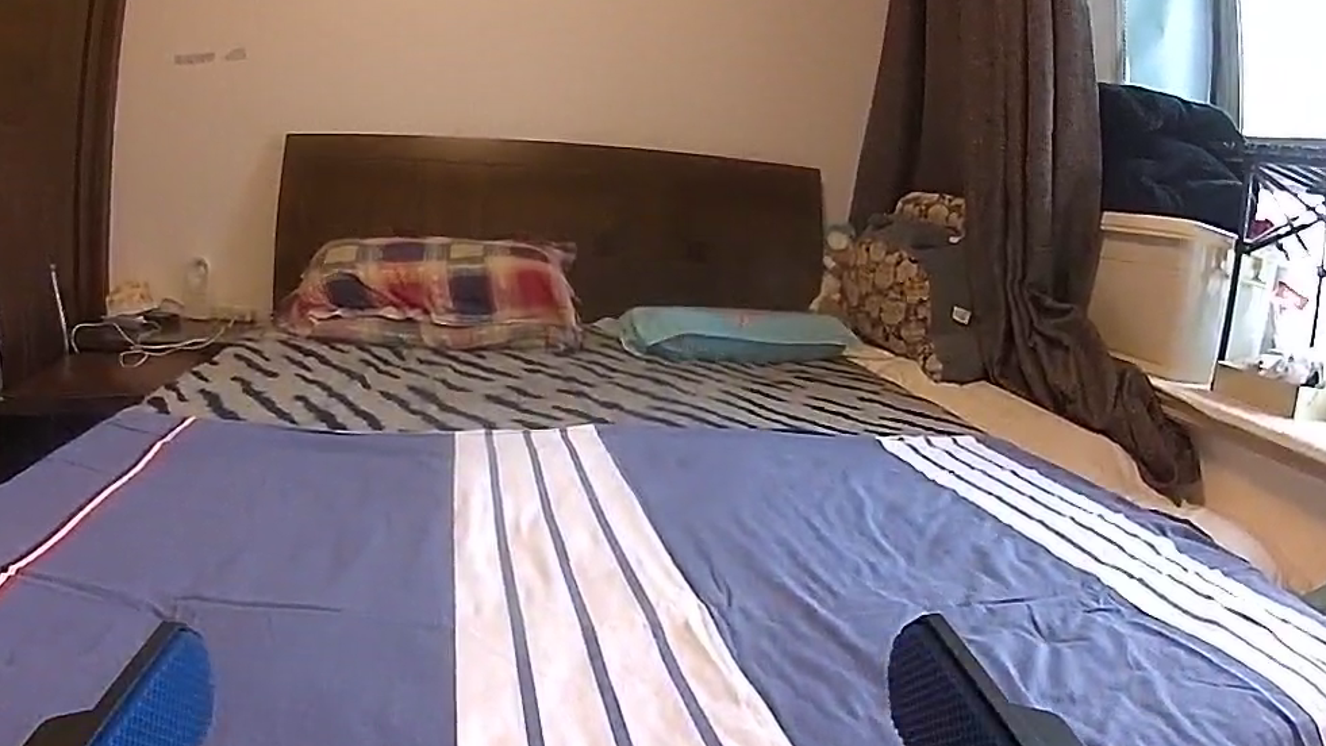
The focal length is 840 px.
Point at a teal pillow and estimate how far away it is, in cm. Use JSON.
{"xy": [729, 330], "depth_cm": 186.0}
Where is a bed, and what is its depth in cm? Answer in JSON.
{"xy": [312, 604], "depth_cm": 63.0}
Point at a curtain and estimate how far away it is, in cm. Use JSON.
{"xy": [1000, 62], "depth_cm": 158.3}
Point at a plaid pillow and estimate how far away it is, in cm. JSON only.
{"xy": [433, 285], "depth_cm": 181.8}
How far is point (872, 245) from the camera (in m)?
2.051
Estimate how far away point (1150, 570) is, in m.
0.732
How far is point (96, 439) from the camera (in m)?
0.970
